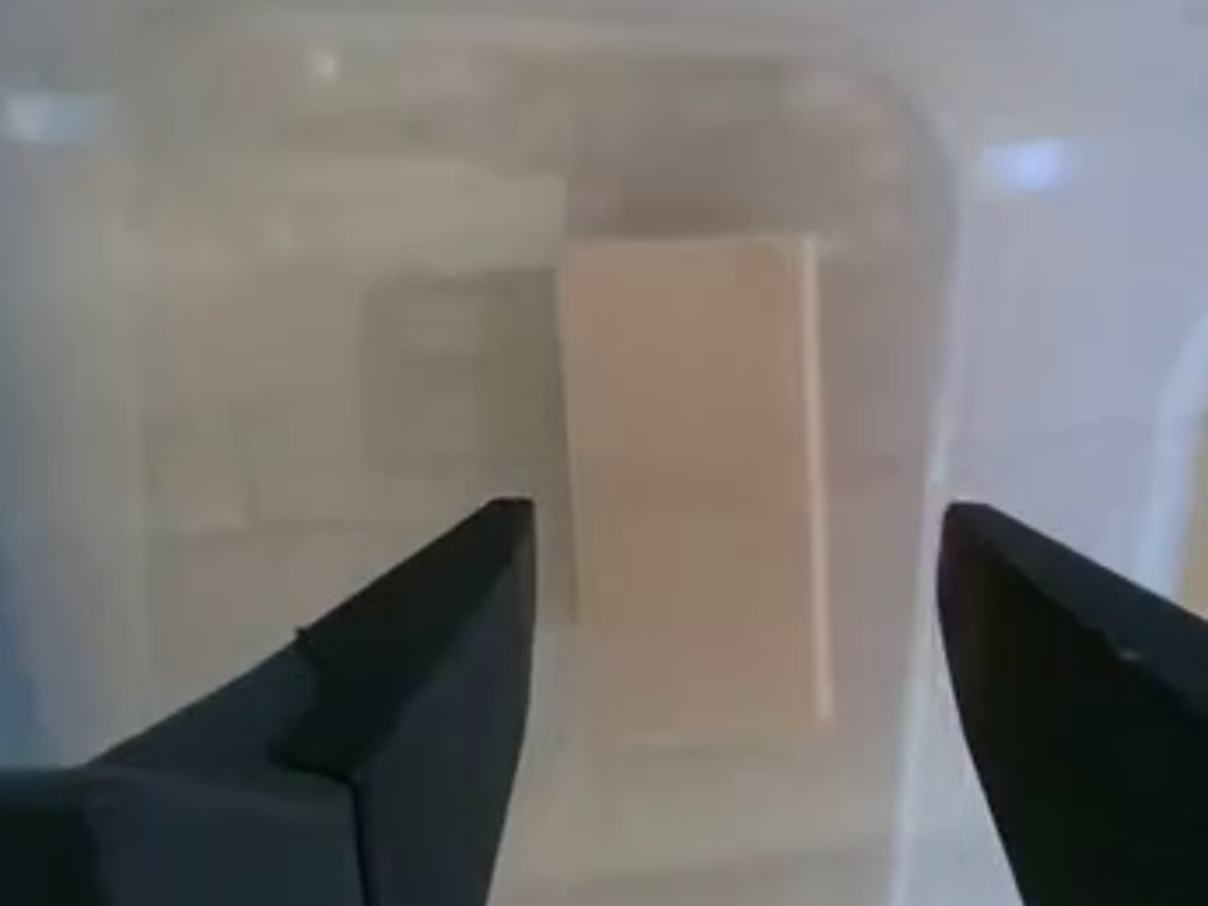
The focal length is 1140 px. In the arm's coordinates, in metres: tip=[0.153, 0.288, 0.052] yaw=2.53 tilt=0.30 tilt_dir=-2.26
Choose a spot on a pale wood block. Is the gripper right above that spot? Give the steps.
Pale wood block: pixel (695, 484)
Spot straight below the gripper: (702, 495)
Error right in the image ≈ -0.001 m
Error up in the image ≈ 0.002 m
Image right, in the arm's axes = (cos(yaw), sin(yaw)) = (cos(2.53), sin(2.53)) = (-0.819, 0.574)
Image up, in the arm's axes = (-sin(yaw), cos(yaw)) = (-0.574, -0.819)
Move = error right * image right + error up * image up = -0.001 * (-0.819, 0.574) + 0.002 * (-0.574, -0.819) = (0.000, -0.002) m
Goal = tip + move = (0.153, 0.288) + (0.000, -0.002) = (0.153, 0.286) m
Distance to move = sqrt(0.000^2 + (-0.002)^2) = 0.002 m
Lined up (within 0.02 m)? 0.002 < 0.02, so yes
